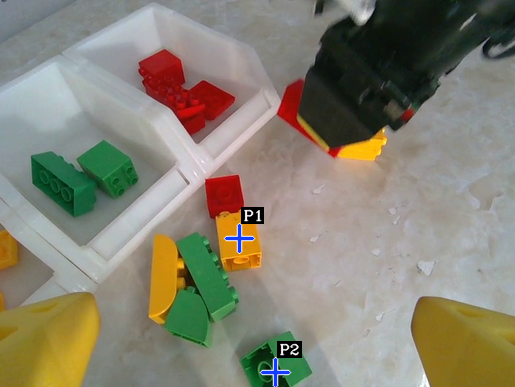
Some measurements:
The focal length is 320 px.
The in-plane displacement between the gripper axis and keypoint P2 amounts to 1.4 cm to the right and 12.3 cm down.
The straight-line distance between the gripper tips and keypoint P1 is 15.7 cm.
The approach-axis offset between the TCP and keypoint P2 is 6.7 cm.
